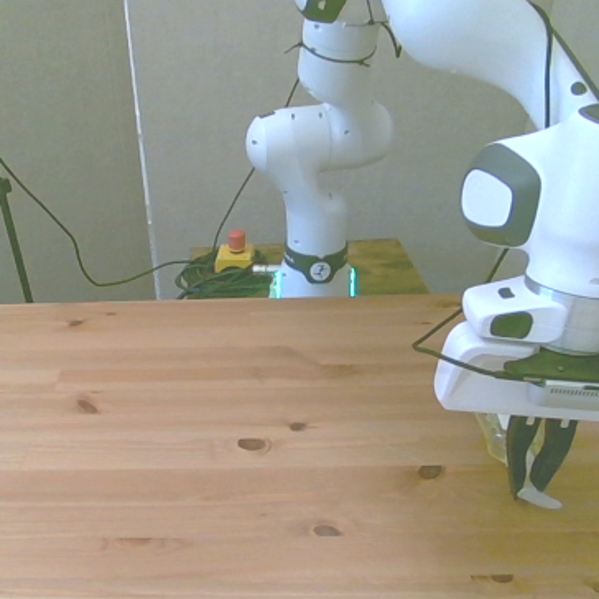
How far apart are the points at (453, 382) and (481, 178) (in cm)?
17.6
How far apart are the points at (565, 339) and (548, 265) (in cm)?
6.0
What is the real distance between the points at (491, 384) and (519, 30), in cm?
34.3
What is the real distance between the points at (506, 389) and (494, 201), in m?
0.160
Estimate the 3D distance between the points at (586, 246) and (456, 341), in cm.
12.2
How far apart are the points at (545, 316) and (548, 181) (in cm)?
10.4
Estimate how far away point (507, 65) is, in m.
0.644
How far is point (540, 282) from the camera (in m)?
0.517
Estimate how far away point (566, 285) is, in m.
0.497
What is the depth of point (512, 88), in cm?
66.0
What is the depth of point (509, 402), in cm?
56.4
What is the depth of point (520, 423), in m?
0.579
